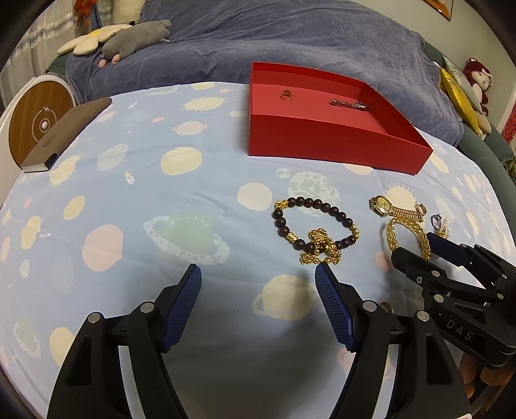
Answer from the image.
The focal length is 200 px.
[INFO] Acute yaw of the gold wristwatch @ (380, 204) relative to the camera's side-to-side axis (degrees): 0
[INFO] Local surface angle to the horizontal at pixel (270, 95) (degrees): 1
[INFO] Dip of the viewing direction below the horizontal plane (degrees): 54
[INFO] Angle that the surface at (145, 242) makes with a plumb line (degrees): 90
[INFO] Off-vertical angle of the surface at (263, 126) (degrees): 1
